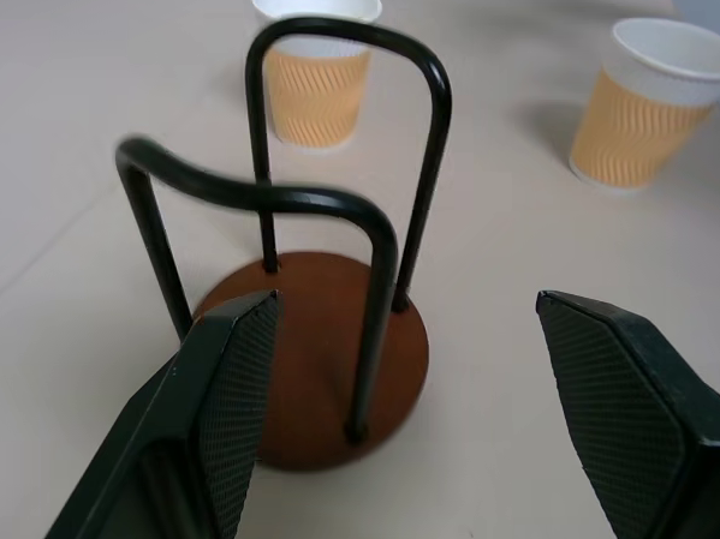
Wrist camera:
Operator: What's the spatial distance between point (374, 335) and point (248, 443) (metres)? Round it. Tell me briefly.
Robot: I'd say 0.06 m.
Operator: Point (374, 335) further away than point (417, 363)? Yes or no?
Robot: no
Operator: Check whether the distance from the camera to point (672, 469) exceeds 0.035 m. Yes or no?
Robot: yes
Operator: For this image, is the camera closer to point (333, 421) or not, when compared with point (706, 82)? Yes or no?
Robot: yes
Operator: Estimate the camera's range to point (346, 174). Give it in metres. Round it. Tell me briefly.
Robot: Somewhere near 0.30 m.
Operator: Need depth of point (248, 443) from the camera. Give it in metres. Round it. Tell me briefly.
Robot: About 0.08 m.
